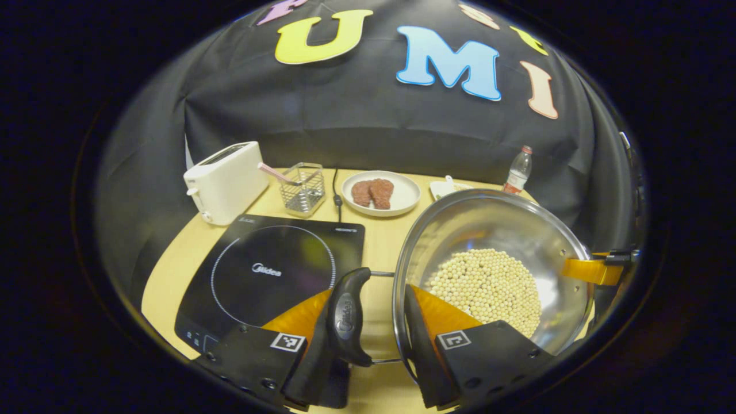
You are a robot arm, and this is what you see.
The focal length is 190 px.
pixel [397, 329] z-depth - 8.6 cm
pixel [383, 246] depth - 35.5 cm
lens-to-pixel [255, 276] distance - 21.7 cm
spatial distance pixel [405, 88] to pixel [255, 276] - 62.5 cm
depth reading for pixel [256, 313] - 16.7 cm
